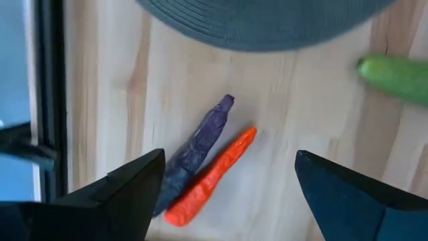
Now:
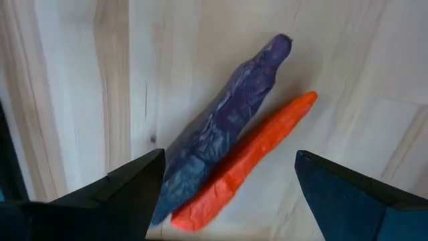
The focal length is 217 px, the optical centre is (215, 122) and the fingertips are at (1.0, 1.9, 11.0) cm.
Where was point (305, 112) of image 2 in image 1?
[251, 140]
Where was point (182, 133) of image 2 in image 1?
[174, 154]
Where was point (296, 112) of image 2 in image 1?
[245, 140]
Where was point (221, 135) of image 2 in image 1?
[196, 153]
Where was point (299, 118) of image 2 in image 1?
[248, 144]
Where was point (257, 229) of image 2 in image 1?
[231, 235]
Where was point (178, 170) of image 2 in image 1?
[169, 176]
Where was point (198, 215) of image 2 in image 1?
[183, 212]
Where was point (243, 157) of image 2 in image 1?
[212, 169]
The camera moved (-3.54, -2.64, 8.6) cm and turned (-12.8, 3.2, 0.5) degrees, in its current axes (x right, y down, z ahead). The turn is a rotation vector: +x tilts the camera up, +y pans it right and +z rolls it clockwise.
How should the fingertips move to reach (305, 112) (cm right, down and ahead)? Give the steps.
Match in image 1: (251, 140)
Lens distortion: small
Corrected for the turn = (251, 140) rotated by (12.8, -3.2, -0.5) degrees = (239, 91)
Disparity in x = 239 - 305 = -66 px
Pixels from centre = 239 - 215 = 24 px
Depth = (focal length * move right - pixels from centre * move ahead) / disparity = (217 * (-3.54) - 24 * 8.6) / (-66) = (-768.18 - 206.4) / (-66) = -974.58 / (-66) = 14.8 cm
Right of the camera = (x - centre x) * depth / focal length = (305 - 215) * 14.8 / 217 = 6.1 cm
Down from the camera = (y - centre y) * depth / focal length = (112 - 122) * 14.8 / 217 = -0.7 cm
From the fingertips = (right, down, depth) - fingertips = (6.1, -0.7, 14.8) - (1.0, 1.9, 11.0) = (5.1, -2.6, 3.8) cm
Between the fingers? no
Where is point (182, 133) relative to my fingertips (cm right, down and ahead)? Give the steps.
Match in image 1: (174, 154)
Lens distortion: small
Corrected for the turn = (174, 154) rotated by (12.8, -3.2, -0.5) degrees = (162, 106)
Disparity in y = 106 - 133 = -27 px
Pixels from centre = 106 - 122 = -16 px
Depth = (focal length * move down - pixels from centre * move ahead) / disparity = (217 * (-2.64) - (-16) * 8.6) / (-27) = (-572.88 - (-137.6)) / (-27) = -435.28 / (-27) = 16.1 cm
Right of the camera = (x - centre x) * depth / focal length = (182 - 215) * 16.1 / 217 = -2.4 cm
Down from the camera = (y - centre y) * depth / focal length = (133 - 122) * 16.1 / 217 = 0.8 cm
From the fingertips = (right, down, depth) - fingertips = (-2.4, 0.8, 16.1) - (1.0, 1.9, 11.0) = (-3.4, -1.1, 5.1) cm
Between the fingers? no
